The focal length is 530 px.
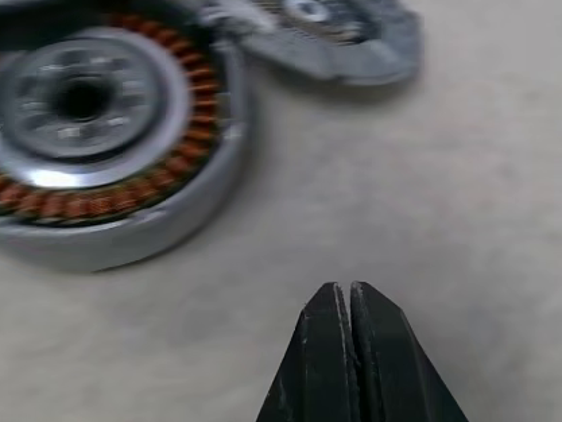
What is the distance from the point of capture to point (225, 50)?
0.518 feet

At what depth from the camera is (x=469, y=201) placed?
175 mm

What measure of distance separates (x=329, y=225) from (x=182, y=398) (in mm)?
66

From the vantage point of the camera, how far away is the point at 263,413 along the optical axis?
0.230 feet

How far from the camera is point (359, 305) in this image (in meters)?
0.088

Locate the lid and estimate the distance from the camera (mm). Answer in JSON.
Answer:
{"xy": [307, 20], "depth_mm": 184}

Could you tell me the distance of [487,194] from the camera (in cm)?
17.7

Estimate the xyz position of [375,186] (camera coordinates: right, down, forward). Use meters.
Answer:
(0.031, -0.008, 0.173)

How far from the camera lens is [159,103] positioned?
14.9cm

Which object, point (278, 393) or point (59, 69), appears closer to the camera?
point (278, 393)

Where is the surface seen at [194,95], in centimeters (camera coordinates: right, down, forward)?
(-2.5, -3.4, 15.5)

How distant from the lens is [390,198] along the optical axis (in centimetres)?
17.1

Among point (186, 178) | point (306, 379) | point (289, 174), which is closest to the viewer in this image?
point (306, 379)

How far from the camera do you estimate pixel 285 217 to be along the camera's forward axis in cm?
16.2

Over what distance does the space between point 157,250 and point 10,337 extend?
0.142 ft

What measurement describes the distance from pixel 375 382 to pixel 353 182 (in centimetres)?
10.7

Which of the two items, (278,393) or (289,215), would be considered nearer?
(278,393)

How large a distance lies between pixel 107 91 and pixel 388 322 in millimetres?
108
